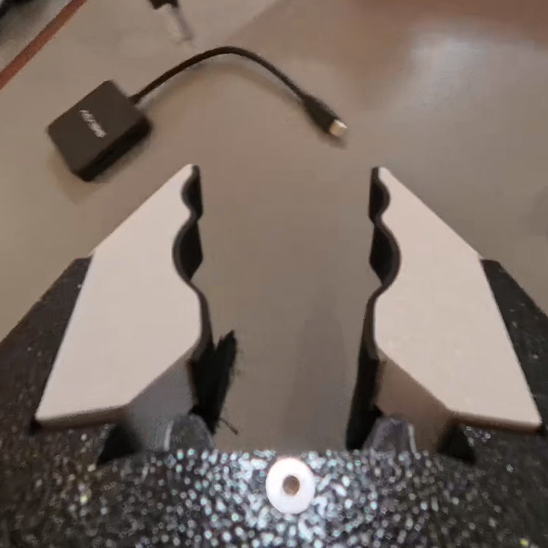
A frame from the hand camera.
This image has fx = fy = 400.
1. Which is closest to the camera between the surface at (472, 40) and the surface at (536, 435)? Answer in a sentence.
Comparing how far the surface at (472, 40) and the surface at (536, 435) are from the camera, the nearer is the surface at (536, 435).
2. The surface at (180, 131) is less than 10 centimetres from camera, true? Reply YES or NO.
NO.
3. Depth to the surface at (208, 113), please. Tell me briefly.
The camera depth at the surface at (208, 113) is 25.4 centimetres.
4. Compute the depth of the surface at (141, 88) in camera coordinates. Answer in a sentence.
In this image, the depth of the surface at (141, 88) is roughly 28.3 centimetres.
